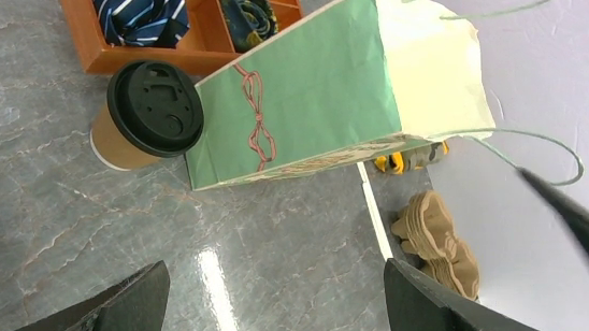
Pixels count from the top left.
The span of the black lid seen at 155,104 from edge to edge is 3.2 inches.
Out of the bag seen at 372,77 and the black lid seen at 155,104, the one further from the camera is the black lid.
